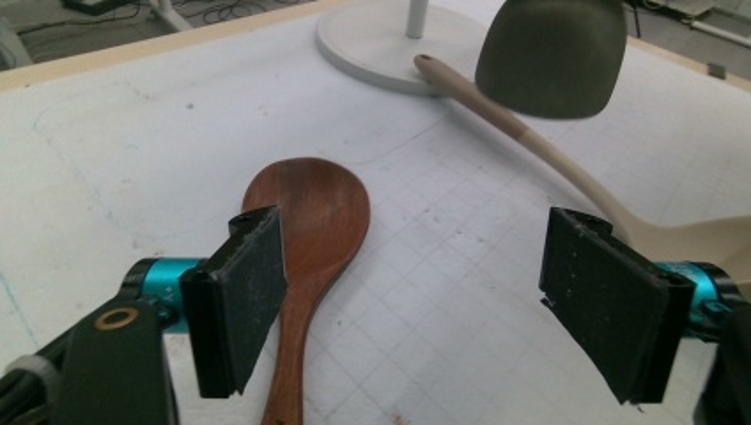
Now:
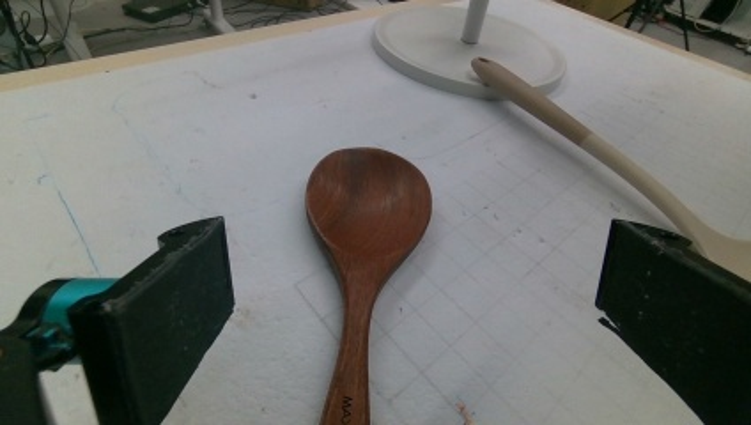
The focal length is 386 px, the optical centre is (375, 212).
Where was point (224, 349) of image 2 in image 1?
hidden
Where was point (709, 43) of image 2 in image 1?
[658, 19]
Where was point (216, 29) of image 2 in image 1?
[166, 21]
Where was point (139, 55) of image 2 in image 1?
[63, 66]
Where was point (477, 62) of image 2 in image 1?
[419, 60]
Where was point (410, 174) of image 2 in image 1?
[349, 182]
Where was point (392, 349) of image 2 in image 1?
[330, 365]
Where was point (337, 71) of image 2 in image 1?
[278, 74]
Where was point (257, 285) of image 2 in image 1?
hidden
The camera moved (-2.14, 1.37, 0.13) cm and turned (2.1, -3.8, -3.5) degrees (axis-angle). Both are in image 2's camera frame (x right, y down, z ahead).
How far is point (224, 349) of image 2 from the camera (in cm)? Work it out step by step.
In image 1: hidden, so can't triangulate
Estimated depth ≈ 16.6 cm
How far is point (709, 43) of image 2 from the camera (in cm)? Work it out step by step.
In image 1: (658, 19)
Lens distortion: small
Without the rotation = (658, 19) rotated by (-2.1, 3.8, 3.5) degrees = (706, 45)
Disparity in x = 706 - 709 = -3 px, too small to triangulate
Estimated depth ≈ 224.0 cm
